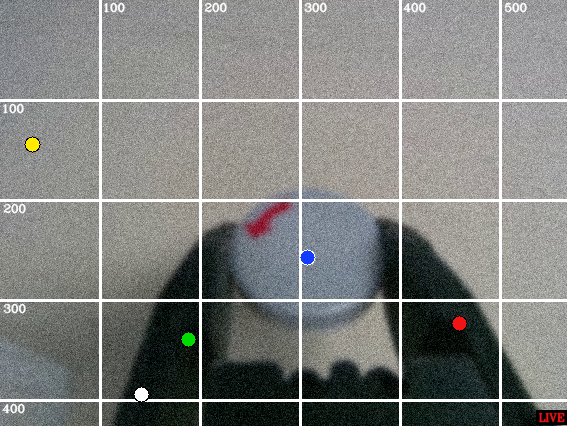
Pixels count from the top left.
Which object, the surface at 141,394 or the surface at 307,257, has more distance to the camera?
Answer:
The surface at 307,257.
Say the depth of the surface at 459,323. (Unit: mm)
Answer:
Around 76 millimeters.
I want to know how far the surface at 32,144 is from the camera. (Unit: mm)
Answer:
Around 278 millimeters.
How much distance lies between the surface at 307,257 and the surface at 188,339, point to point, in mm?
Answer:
Around 47 millimeters.
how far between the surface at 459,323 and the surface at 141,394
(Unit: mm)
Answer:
Around 67 millimeters.
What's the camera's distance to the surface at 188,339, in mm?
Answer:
Around 77 millimeters.
